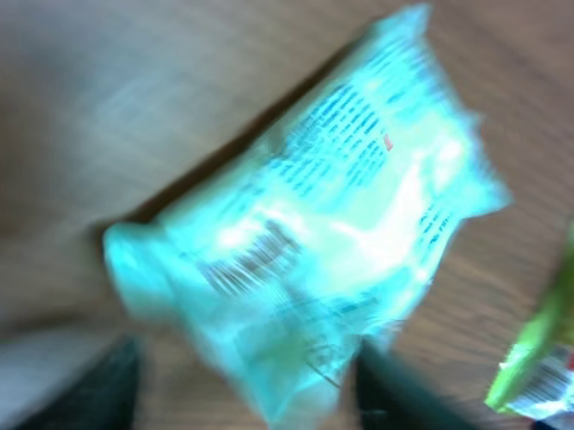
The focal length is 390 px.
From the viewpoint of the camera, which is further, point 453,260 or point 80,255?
point 453,260

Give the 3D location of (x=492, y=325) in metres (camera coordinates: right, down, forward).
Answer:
(0.122, 0.067, 0.247)

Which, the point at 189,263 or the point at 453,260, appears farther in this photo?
the point at 453,260

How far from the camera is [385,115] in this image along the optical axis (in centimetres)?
12.0

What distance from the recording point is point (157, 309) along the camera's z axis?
0.382ft

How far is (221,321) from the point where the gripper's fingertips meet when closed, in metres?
0.016

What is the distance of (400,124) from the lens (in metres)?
0.123

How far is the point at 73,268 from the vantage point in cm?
10.2

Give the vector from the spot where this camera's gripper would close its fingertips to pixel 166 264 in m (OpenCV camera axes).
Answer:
(-0.022, -0.021, 0.008)

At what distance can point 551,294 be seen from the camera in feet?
0.899

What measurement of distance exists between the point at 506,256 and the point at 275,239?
7.44 inches

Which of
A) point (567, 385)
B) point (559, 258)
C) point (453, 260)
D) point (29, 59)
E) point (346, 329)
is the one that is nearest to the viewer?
point (29, 59)

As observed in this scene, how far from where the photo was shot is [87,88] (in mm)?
97

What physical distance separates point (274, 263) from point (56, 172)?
63mm

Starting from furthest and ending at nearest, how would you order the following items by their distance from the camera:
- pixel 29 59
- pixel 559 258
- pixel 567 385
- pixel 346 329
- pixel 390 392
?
1. pixel 559 258
2. pixel 567 385
3. pixel 346 329
4. pixel 29 59
5. pixel 390 392

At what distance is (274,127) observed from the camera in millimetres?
120

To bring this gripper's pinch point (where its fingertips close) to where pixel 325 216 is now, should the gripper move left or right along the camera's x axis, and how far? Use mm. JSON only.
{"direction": "right", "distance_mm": 21}

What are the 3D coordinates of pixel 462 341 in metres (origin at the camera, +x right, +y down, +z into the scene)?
(0.098, 0.071, 0.229)

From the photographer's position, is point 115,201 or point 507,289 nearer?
point 115,201

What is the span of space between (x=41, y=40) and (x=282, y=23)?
0.074 metres

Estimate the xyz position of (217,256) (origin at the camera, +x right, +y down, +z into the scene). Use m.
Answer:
(-0.019, 0.011, 0.104)

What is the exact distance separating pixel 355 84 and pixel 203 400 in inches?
4.58

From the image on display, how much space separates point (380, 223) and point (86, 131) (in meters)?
0.090

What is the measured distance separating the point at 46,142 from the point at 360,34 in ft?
0.383

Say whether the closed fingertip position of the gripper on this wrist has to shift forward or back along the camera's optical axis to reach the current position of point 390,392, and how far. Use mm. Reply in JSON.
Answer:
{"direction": "back", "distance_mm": 27}

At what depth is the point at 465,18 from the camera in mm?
185

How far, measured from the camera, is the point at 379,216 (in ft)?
0.407
